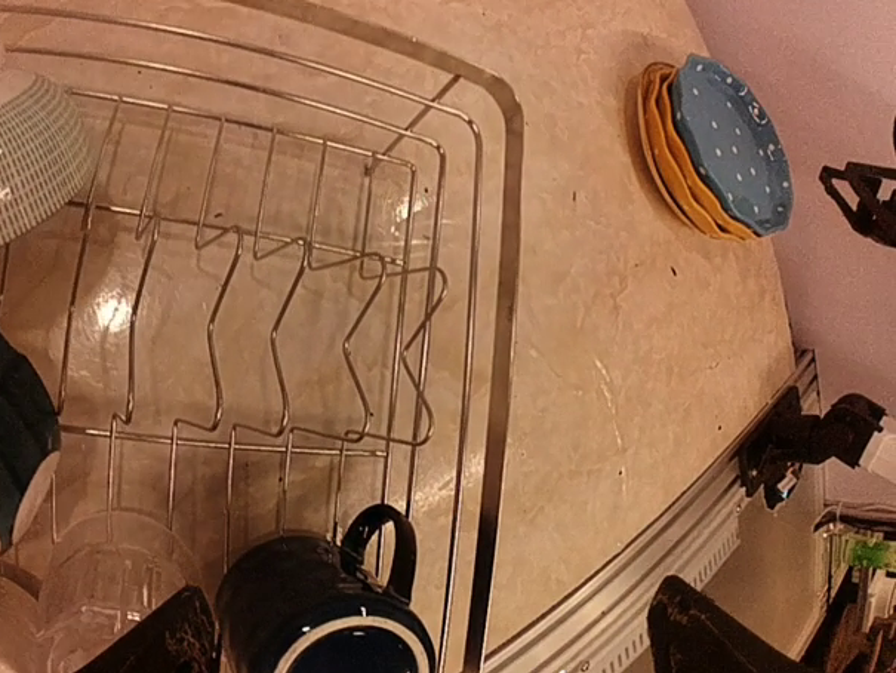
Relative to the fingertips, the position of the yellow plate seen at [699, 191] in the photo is higher.
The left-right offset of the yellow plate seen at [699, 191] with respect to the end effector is 9.7 in to the right.
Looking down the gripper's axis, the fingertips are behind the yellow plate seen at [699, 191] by 14.4 in.
